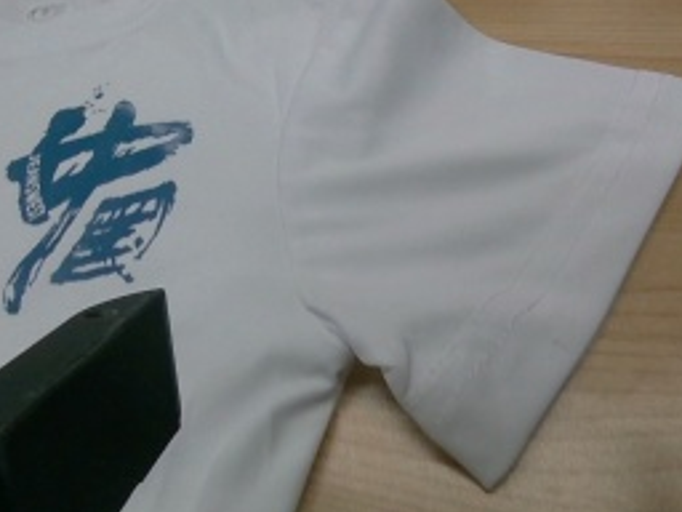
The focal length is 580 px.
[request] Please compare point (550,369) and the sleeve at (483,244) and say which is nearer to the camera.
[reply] Point (550,369)
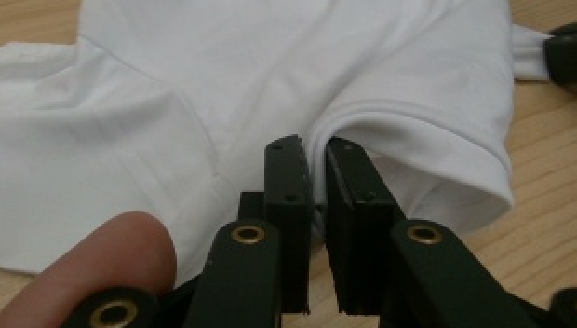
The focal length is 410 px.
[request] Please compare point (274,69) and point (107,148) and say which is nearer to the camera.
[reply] Point (107,148)
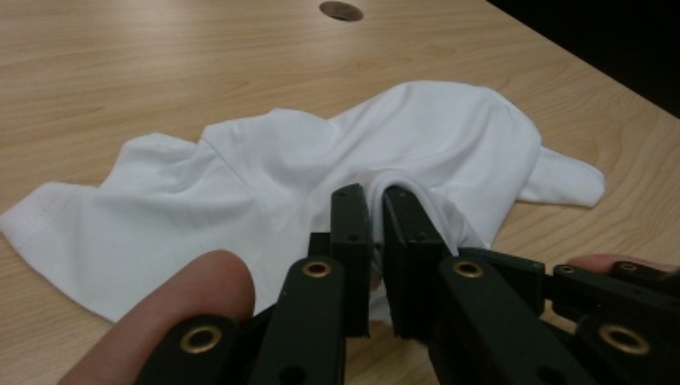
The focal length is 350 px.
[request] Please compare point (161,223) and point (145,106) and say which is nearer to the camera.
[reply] Point (161,223)
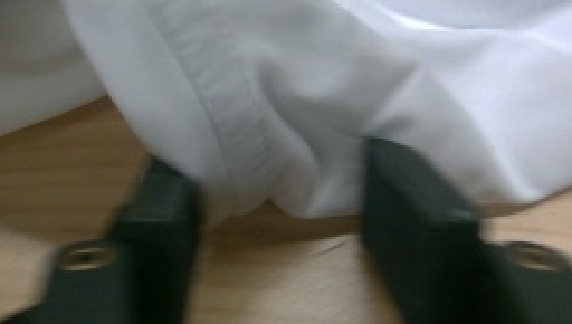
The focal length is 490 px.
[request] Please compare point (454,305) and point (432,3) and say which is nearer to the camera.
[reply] Point (454,305)
